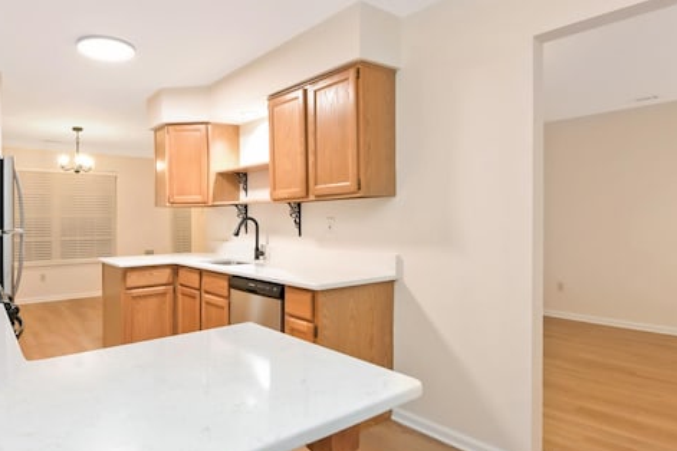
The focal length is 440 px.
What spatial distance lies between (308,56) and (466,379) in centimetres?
221

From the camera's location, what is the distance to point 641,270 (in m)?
5.25

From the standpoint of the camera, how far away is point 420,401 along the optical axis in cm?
271

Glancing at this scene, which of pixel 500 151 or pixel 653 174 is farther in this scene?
pixel 653 174

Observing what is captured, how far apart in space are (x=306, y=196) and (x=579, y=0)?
1.76m

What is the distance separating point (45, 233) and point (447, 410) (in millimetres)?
6182

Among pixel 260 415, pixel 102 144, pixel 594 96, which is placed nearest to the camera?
pixel 260 415

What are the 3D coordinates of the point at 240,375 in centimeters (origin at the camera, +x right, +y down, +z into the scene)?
(-24, 36, 103)

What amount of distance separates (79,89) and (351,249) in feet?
9.83

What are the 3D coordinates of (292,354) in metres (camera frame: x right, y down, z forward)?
(-0.13, 0.36, 1.21)

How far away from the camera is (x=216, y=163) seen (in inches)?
155

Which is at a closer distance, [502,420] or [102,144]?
[502,420]

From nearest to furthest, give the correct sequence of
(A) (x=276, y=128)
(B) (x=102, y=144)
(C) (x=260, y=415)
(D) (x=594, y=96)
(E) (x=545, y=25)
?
1. (C) (x=260, y=415)
2. (E) (x=545, y=25)
3. (A) (x=276, y=128)
4. (D) (x=594, y=96)
5. (B) (x=102, y=144)

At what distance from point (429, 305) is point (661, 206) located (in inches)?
152

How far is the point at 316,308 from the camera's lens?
2.49 meters

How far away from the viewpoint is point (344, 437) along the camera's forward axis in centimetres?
98

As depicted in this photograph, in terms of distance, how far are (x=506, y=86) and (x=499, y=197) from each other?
1.86 feet

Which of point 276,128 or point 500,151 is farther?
point 276,128

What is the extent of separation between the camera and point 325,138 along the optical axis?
2.81 m

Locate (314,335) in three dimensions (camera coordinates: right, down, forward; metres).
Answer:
(-0.15, 0.63, 2.49)

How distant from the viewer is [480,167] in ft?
8.01

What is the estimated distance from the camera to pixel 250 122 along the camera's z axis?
395 centimetres

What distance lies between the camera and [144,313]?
3560 millimetres
